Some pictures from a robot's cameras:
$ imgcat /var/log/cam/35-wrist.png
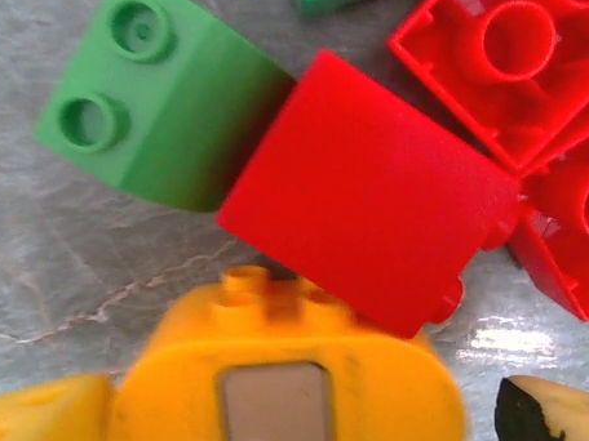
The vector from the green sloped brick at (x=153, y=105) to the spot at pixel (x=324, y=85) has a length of 2.7 cm.
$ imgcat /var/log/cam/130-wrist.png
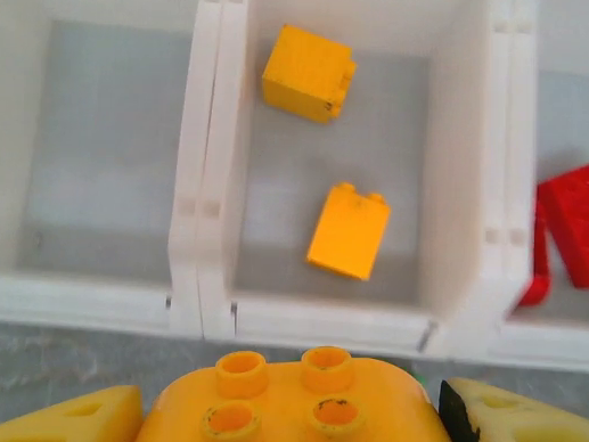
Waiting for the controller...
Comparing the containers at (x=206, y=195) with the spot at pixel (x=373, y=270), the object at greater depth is the spot at pixel (x=373, y=270).
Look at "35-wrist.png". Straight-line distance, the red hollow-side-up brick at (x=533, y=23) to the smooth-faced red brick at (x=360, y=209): 4.4 cm.
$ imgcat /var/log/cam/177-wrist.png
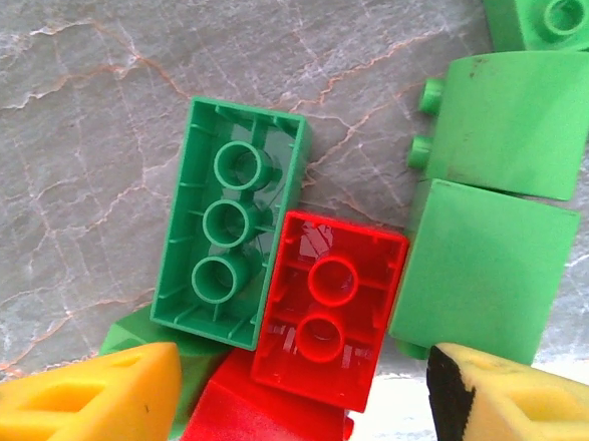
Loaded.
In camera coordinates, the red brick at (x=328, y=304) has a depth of 10.1 cm.
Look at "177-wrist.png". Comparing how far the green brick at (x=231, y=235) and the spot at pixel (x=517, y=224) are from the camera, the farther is the green brick at (x=231, y=235).
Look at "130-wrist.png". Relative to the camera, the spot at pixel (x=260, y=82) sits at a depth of 25.2 cm.
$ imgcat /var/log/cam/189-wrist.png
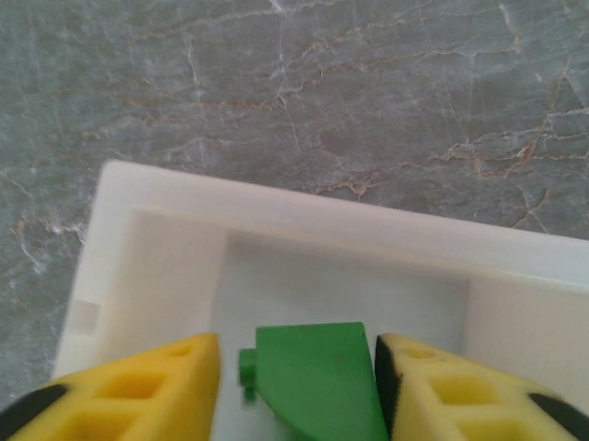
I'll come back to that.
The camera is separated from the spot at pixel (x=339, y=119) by 15.7 cm.
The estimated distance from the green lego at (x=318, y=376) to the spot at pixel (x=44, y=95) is 18.2 cm.
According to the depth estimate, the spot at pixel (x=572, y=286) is 6.8 cm from the camera.
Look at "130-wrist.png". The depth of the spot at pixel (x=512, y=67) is 18.7 cm.
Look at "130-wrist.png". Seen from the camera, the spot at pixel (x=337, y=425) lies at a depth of 6.5 cm.
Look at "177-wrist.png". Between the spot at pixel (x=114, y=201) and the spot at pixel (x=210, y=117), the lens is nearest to the spot at pixel (x=210, y=117).
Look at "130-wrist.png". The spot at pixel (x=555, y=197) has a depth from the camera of 24.1 cm.
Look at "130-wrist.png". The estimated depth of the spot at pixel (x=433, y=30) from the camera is 23.8 cm.
